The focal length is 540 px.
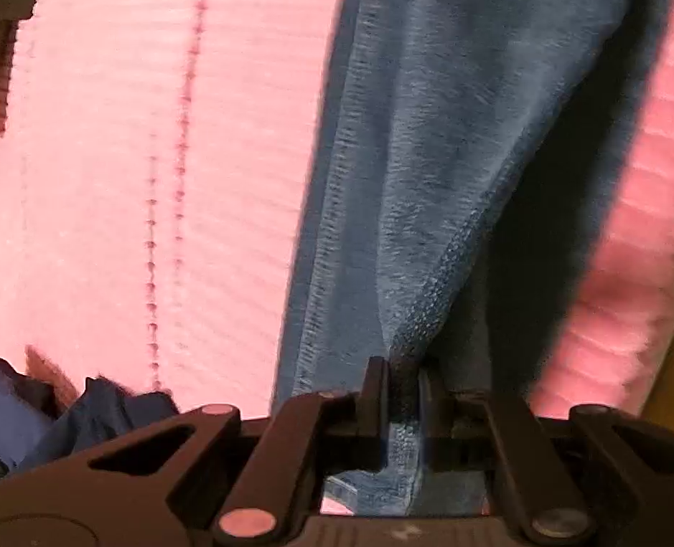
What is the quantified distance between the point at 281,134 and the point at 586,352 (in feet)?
0.646

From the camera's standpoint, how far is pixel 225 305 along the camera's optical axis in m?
0.340

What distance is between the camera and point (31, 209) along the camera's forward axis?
542 mm

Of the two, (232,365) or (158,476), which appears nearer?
(158,476)

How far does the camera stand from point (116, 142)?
0.404 metres

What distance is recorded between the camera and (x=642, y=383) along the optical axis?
7.95 inches

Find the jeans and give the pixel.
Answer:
[415, 141]

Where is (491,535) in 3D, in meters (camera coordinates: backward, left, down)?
(-0.060, -0.019, 0.034)

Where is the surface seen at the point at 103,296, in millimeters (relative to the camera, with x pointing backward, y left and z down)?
(-448, 212, 22)

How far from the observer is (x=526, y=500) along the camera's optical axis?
2.57 inches

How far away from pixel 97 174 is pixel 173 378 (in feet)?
0.620

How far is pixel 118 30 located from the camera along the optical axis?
393mm

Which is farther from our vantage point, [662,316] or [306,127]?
[306,127]

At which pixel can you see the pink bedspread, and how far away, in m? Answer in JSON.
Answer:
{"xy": [142, 69], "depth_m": 0.373}

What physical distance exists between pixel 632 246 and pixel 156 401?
358 millimetres

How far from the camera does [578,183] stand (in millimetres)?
197

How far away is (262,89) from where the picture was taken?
0.299 meters

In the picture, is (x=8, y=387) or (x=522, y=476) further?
(x=8, y=387)

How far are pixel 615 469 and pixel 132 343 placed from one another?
416 mm
